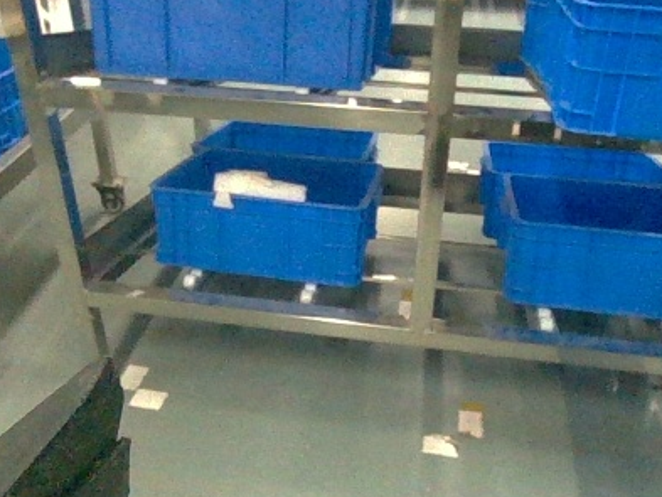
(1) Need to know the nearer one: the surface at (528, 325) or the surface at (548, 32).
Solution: surface at (548, 32)
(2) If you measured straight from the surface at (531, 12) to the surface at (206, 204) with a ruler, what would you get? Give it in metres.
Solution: 0.81
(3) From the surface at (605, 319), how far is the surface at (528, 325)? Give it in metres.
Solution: 0.15
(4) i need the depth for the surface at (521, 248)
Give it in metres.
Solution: 1.23
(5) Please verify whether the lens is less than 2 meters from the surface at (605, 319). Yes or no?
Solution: Yes.
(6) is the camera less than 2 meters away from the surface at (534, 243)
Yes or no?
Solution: Yes.
